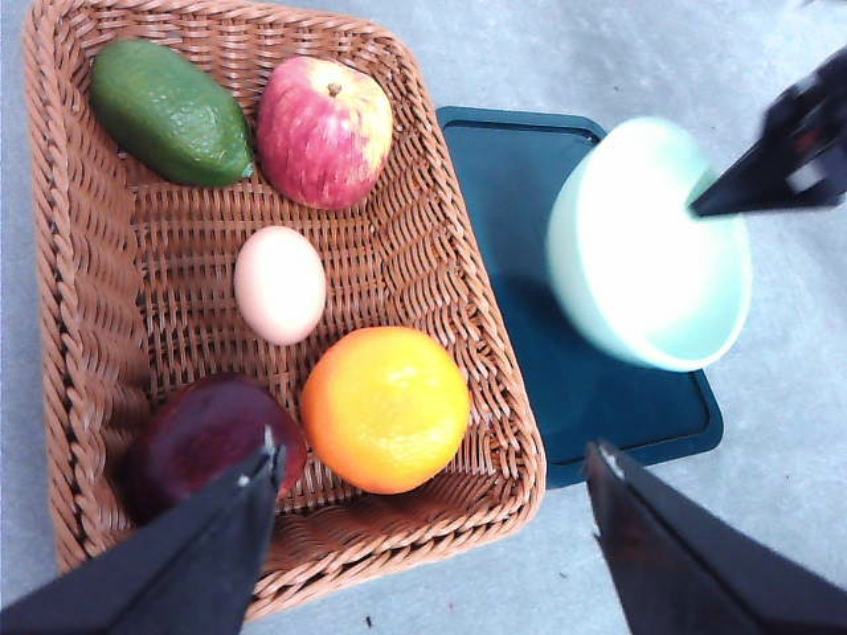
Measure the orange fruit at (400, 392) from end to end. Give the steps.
Actual span ≈ 7.3 cm
Endpoints: (328, 465), (444, 349)
Span in the image = √((444 − 328)² + (465 − 349)²) = 164 px
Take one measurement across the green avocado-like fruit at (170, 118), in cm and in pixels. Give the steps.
Actual span ≈ 5.4 cm
Endpoints: (141, 159), (204, 73)
Span in the image = √((204 − 141)² + (159 − 73)²) = 107 px
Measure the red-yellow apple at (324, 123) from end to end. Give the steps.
Actual span ≈ 7.5 cm
Endpoints: (299, 201), (344, 66)
Span in the image = √((344 − 299)² + (201 − 66)²) = 142 px
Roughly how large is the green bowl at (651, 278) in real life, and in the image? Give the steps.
Actual span ≈ 13.4 cm
Endpoints: (589, 155), (710, 363)
Span in the image = √((710 − 589)² + (363 − 155)²) = 241 px
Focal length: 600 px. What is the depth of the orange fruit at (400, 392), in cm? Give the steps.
Depth = focal length × actual span ÷ span in the image = 600 × 7.3 ÷ 164 = 26.7 cm
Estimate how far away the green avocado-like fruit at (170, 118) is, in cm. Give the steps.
Depth = focal length × actual span ÷ span in the image = 600 × 5.4 ÷ 107 = 30.3 cm
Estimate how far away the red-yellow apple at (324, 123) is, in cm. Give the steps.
Depth = focal length × actual span ÷ span in the image = 600 × 7.5 ÷ 142 = 31.7 cm
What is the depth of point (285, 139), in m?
0.300
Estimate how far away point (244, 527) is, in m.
0.103
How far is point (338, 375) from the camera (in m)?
0.263
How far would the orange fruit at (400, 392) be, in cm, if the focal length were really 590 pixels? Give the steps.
Depth = focal length × actual span ÷ span in the image = 590 × 7.3 ÷ 164 = 26.3 cm
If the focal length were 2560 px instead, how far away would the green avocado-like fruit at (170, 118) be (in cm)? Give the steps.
Depth = focal length × actual span ÷ span in the image = 2560 × 5.4 ÷ 107 = 129.2 cm
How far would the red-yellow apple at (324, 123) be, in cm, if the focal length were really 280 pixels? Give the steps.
Depth = focal length × actual span ÷ span in the image = 280 × 7.5 ÷ 142 = 14.8 cm
